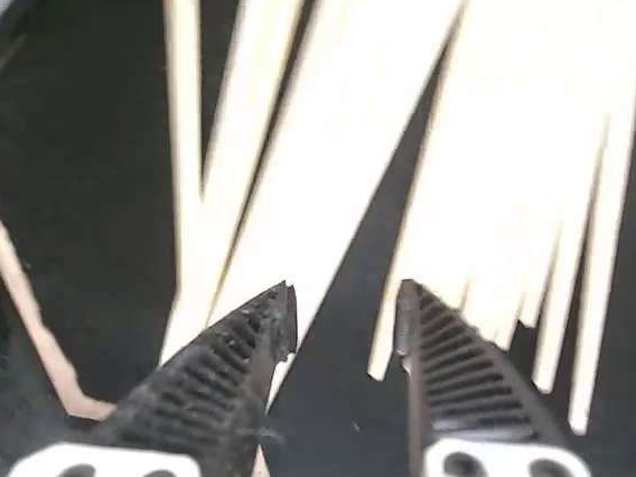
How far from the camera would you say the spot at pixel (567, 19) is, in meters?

Roughly 0.153 m

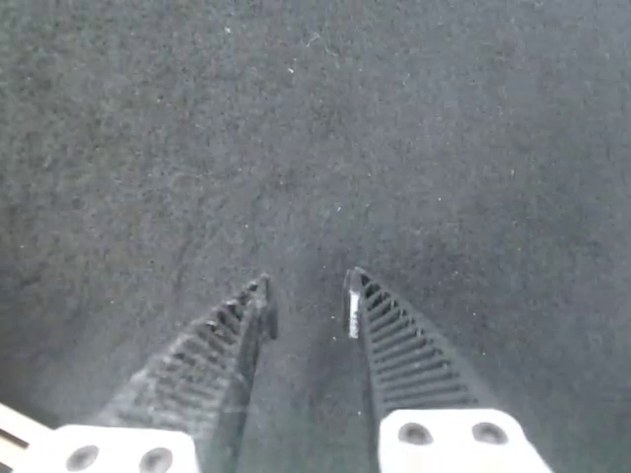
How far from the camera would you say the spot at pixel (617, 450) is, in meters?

Roughly 0.155 m

